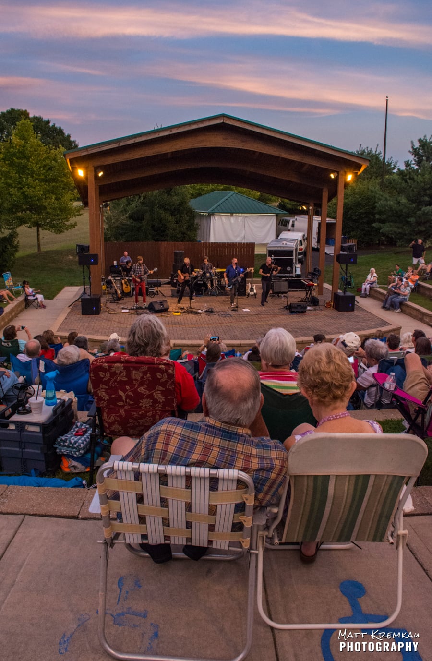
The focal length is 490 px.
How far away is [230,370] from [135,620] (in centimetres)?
125

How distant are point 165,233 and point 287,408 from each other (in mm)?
25387

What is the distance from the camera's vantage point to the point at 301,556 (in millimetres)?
2660

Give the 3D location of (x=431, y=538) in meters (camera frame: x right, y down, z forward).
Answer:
(1.26, 1.22, 2.89)

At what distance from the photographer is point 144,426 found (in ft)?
10.7

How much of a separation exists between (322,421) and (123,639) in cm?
135

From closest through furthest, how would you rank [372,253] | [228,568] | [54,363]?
[228,568], [54,363], [372,253]

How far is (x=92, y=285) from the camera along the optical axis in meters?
13.9

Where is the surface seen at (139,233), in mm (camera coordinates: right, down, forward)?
(-4339, -5496, 28016)

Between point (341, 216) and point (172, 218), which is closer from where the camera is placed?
point (341, 216)

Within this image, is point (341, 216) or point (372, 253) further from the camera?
point (372, 253)

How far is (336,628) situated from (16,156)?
84.5ft

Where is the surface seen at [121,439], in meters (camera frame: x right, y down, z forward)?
(-0.60, 0.69, 3.12)

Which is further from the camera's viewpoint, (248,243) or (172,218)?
(172,218)

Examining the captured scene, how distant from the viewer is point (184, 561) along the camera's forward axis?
2.69 metres

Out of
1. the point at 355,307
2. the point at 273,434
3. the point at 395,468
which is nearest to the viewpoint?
the point at 395,468

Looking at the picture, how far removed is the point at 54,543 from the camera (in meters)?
2.81

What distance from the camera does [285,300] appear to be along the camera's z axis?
52.0 ft

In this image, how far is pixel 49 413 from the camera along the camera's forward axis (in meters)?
3.78

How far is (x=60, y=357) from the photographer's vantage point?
211 inches

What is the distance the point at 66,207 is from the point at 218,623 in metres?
24.3

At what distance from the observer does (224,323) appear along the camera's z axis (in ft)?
40.4

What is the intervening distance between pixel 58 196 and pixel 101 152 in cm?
1203
